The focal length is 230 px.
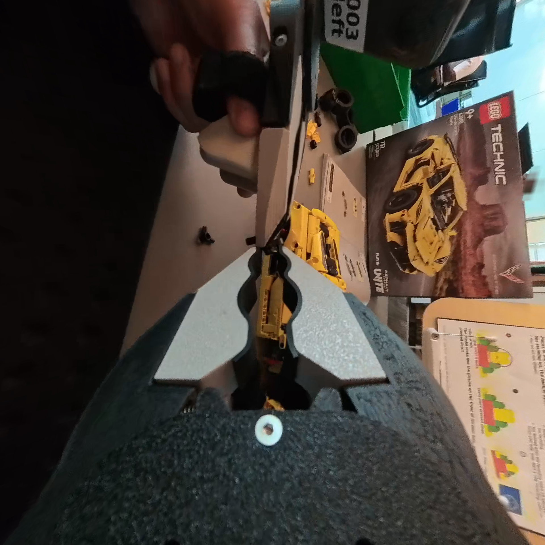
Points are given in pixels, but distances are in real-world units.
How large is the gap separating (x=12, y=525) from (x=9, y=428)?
4.8cm

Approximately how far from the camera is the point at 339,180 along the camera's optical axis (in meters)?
0.45

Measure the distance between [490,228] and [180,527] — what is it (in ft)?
1.90

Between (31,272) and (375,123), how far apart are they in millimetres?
636

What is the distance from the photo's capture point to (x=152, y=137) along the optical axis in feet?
0.57

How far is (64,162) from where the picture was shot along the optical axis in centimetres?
13.2

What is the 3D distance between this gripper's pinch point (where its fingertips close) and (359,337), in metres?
0.09

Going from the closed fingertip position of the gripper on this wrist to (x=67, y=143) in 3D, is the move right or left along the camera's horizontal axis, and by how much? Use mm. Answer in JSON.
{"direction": "left", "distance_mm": 119}

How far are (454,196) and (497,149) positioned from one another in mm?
100

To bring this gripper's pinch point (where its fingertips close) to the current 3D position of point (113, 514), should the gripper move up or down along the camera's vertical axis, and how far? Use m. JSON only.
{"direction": "down", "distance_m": 0.056}

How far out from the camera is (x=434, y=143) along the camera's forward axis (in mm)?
487

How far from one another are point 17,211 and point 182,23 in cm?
14.8

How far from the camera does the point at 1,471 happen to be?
11.0 cm

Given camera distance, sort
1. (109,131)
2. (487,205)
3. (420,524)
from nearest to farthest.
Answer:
(420,524), (109,131), (487,205)

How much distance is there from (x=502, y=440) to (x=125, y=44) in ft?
2.13

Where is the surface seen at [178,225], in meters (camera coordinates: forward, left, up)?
(0.207, 0.085, 0.043)

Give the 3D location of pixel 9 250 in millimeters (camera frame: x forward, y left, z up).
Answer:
(114, 131, 11)

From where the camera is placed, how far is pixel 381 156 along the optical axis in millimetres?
554

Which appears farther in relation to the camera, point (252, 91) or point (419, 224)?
point (419, 224)

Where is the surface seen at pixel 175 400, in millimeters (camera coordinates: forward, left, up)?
(59, 25, -33)

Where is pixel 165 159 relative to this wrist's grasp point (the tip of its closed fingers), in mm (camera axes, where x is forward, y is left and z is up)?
(34, 86, 77)

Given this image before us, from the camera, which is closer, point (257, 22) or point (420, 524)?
point (420, 524)

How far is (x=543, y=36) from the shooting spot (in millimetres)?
3388

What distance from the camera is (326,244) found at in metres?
0.31

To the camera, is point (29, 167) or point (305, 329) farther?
point (29, 167)

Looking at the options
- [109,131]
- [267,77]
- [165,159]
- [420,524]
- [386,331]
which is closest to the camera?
[420,524]

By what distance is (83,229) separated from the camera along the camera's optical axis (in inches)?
5.44
